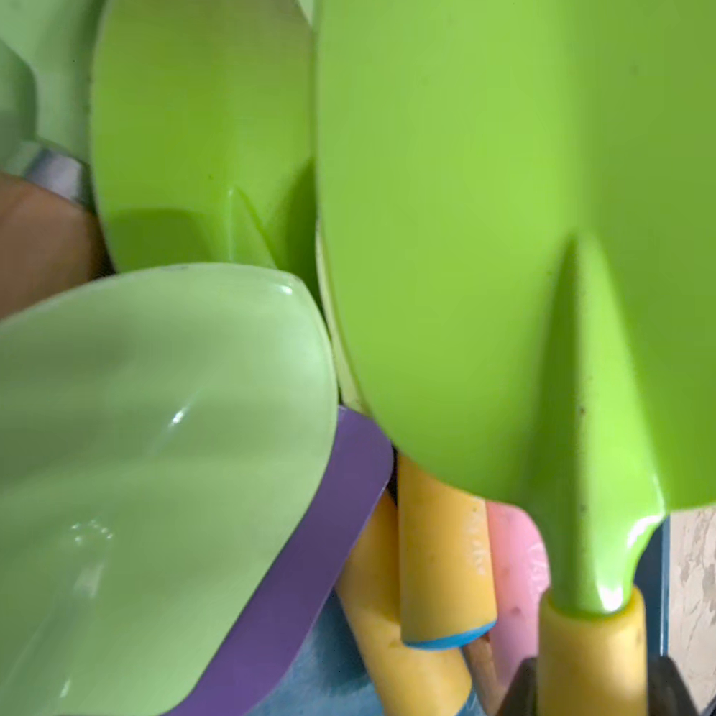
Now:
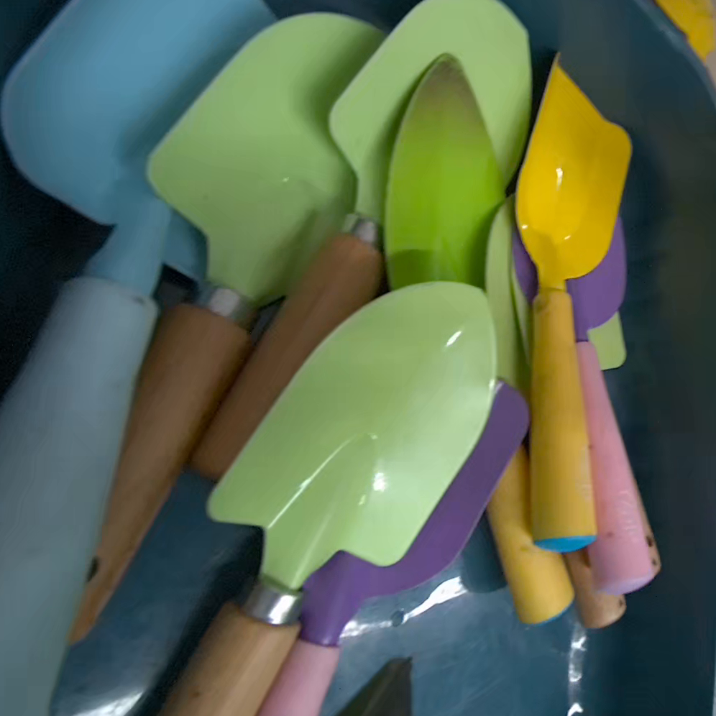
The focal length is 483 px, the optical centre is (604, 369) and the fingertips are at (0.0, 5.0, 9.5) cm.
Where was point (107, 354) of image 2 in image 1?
out of view
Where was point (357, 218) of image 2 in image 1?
[40, 150]
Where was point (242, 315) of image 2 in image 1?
out of view
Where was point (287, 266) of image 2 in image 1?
out of view
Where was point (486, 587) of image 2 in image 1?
[346, 686]
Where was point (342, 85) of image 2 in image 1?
out of view
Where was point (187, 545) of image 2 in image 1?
out of view
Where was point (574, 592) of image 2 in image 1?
[473, 680]
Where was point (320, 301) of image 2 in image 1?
out of view
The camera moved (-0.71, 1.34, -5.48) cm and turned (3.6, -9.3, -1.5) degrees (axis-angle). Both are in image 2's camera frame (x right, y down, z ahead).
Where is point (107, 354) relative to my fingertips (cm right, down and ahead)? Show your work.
In image 1: out of view, so can't triangulate
Depth ≈ 11.2 cm
Right of the camera = (x - centre x) * depth / focal length = (107 - 604) * 11.2 / 483 = -11.5 cm
Down from the camera = (y - centre y) * depth / focal length = (354 - 369) * 11.2 / 483 = -0.3 cm
Offset = (right, down, depth) - fingertips = (-11.5, -0.3, 11.2) - (0.0, 5.0, 9.5) = (-11.5, -5.3, 1.7) cm
Between the fingers? no
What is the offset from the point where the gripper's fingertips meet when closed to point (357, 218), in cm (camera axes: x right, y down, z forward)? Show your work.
In image 1: (40, 150)
Lens distortion: small
With the camera's turn undone = (40, 150) rotated by (-3.6, 9.3, 1.5) degrees = (211, 203)
Disparity in x = 211 - 357 = -146 px
Pixels from centre = 211 - 604 = -393 px
Depth = (focal length * move right - pixels from centre * move ahead) / disparity = (483 * (-0.71) - (-393) * (-5.48)) / (-146) = (-342.93 - 2153.64) / (-146) = -2496.57 / (-146) = 17.1 cm
Right of the camera ≈ -8.7 cm
Down from the camera ≈ -5.0 cm
Offset = (right, down, depth) - fingertips = (-8.7, -5.0, 17.1) - (0.0, 5.0, 9.5) = (-8.7, -10.0, 7.6) cm
Between the fingers? no
